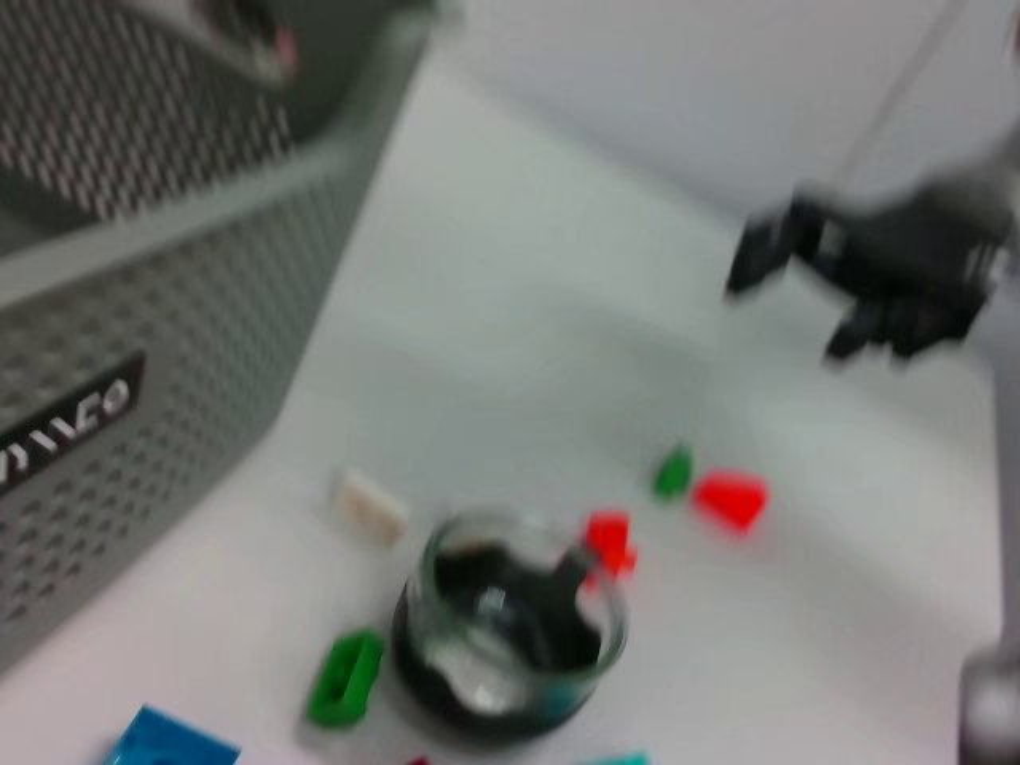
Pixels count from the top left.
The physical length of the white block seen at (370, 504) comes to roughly 1.4 inches.
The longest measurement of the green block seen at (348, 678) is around 1.3 inches.
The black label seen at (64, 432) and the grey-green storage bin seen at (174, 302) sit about 1.6 inches from each other.
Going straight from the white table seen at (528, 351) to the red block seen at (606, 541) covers 6.1 inches.
